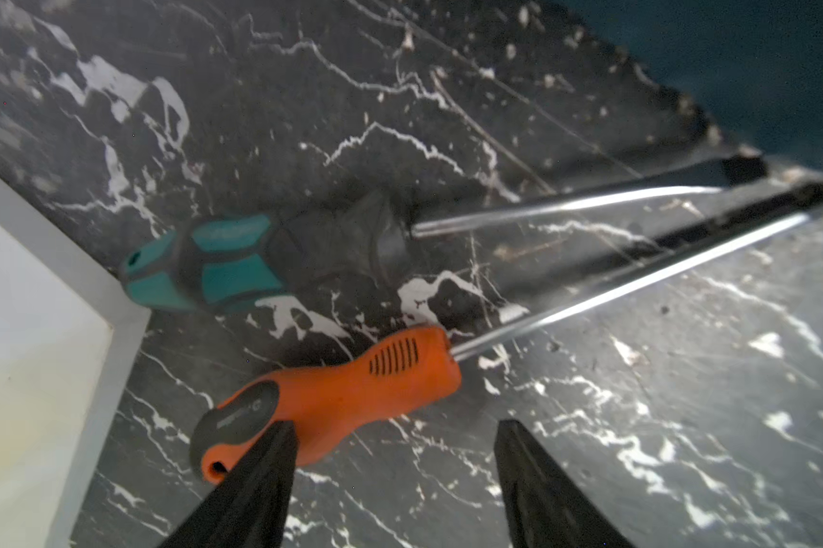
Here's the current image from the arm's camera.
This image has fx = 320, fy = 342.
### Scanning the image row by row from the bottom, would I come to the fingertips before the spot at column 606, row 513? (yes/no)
no

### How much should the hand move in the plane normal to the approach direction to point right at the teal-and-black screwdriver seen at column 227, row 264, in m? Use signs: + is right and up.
[-0.047, 0.047]

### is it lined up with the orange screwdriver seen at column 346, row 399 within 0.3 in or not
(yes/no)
no

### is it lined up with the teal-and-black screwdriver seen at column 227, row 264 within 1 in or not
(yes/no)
no

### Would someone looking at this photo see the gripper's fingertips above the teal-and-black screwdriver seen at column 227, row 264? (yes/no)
no

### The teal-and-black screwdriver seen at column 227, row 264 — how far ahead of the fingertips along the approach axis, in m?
0.015

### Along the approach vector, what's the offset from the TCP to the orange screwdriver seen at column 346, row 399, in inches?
0.2

